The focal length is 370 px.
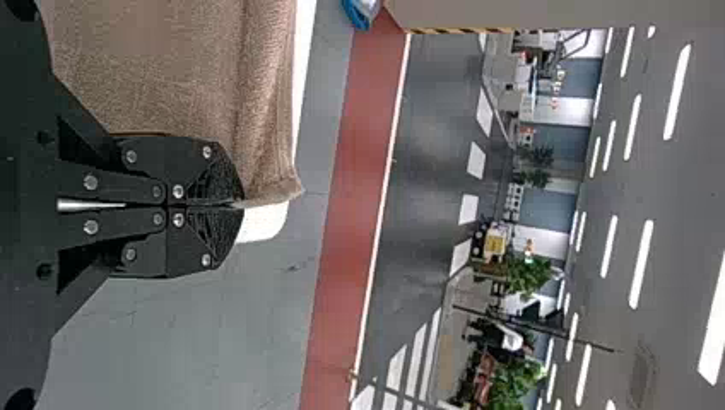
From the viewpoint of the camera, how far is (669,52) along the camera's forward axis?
5.903 meters

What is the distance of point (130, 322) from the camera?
1.215 m

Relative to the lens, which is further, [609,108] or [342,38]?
[609,108]

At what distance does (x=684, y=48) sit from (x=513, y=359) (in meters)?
9.942

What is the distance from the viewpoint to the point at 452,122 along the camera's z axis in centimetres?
489.3

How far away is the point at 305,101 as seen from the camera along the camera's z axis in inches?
75.22

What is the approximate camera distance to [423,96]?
3.671m

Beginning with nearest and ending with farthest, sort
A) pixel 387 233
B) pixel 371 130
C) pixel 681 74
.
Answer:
1. pixel 371 130
2. pixel 387 233
3. pixel 681 74

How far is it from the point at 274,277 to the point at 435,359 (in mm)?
5313

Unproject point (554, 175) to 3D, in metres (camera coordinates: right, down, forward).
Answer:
(6.871, -1.047, 13.602)

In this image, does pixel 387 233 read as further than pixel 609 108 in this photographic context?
No

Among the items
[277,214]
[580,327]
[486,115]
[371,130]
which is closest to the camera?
[277,214]

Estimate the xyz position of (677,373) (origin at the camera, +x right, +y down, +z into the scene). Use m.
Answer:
(3.008, 1.651, 3.578)

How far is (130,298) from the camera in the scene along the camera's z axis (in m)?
1.204

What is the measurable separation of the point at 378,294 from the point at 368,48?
2146 millimetres

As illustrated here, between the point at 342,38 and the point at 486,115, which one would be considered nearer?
the point at 342,38

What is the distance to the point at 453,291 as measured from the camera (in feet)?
21.061

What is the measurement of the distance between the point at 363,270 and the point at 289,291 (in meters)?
1.092

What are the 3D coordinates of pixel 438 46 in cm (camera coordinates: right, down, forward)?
(73.3, -163.2, 385.1)

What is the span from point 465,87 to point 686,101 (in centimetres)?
278.5

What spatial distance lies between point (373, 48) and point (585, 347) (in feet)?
25.470

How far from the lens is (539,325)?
5.692 meters

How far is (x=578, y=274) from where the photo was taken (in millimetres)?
10173
